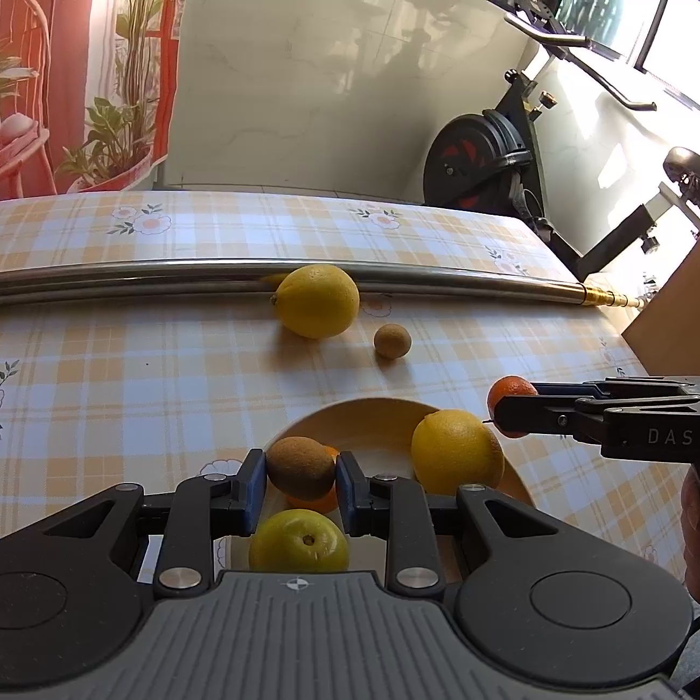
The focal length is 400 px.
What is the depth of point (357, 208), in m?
0.468
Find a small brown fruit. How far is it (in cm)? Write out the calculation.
Location: (392, 342)
Edges: (373, 342), (411, 342)
Apparent size = 411 - 373 = 38 px
Real size ~ 3.0 cm
Depth = focal length * real size / apparent size = 400 * 3.0 / 38 = 31.6 cm
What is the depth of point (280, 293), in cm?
27.9
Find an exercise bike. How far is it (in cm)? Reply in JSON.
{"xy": [483, 161], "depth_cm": 106.6}
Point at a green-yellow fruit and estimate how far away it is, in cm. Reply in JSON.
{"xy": [299, 541], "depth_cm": 16.8}
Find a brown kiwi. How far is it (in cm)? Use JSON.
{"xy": [300, 468], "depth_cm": 13.6}
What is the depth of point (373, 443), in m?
0.253
